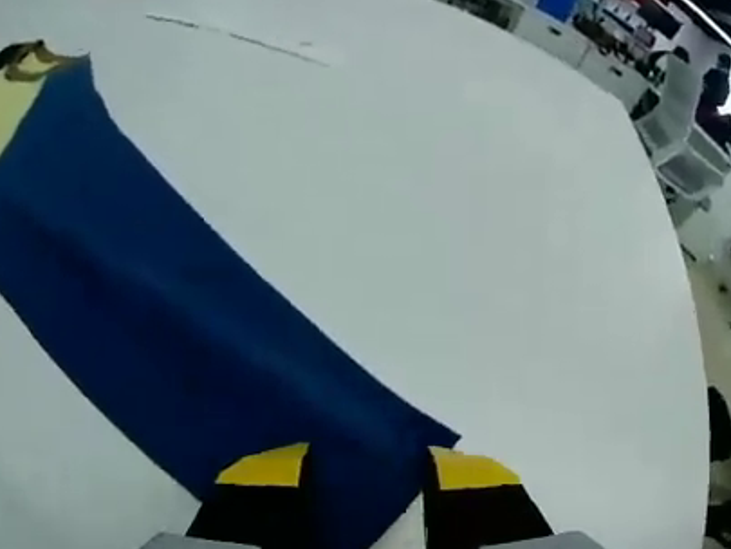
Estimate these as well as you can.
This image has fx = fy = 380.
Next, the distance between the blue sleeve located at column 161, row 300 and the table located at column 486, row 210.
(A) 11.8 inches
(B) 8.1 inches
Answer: (B)
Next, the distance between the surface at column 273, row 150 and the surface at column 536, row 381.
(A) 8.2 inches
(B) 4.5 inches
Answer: (A)
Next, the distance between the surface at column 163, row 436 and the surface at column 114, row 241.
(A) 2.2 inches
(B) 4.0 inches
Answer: (B)
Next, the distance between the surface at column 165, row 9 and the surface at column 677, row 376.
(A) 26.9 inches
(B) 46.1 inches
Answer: (A)
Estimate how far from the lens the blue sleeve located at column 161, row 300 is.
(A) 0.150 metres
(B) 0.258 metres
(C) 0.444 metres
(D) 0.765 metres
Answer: (A)
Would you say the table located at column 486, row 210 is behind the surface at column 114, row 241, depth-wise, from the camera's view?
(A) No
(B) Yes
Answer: (B)
